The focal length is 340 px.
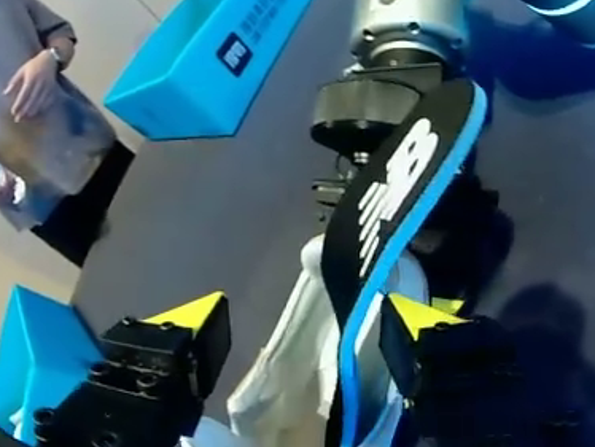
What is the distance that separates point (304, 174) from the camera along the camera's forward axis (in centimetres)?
37.2

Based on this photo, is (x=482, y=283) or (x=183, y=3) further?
(x=183, y=3)

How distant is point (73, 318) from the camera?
52.2 centimetres

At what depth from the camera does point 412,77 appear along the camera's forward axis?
0.599 ft

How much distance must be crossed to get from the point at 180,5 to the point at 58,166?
46.9 cm

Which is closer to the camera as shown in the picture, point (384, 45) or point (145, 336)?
point (145, 336)

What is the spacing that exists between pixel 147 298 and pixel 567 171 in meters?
0.515

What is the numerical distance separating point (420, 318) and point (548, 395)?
0.175 metres

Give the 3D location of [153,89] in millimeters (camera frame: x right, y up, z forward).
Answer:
(-210, 184, 424)

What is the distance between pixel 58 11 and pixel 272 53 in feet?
5.192

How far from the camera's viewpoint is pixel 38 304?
46.7cm

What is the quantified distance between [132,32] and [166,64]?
133.4 cm

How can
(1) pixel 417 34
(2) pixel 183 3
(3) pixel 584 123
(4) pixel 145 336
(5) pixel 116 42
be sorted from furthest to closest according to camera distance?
(5) pixel 116 42
(2) pixel 183 3
(3) pixel 584 123
(1) pixel 417 34
(4) pixel 145 336

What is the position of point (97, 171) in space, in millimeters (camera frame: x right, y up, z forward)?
(-474, 106, 690)

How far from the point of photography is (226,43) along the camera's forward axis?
0.437m

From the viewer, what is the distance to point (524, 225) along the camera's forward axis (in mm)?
219

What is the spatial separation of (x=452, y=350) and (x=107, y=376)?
9.1 cm

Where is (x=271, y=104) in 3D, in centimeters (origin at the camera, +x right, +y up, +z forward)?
(-3.9, 17.3, 46.7)

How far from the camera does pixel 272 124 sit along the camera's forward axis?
17.46 inches

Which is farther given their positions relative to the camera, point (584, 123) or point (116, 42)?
point (116, 42)

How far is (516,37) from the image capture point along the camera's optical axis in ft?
0.896

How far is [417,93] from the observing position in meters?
0.153

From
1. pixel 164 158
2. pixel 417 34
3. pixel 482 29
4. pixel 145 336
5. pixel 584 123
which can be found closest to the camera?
pixel 145 336
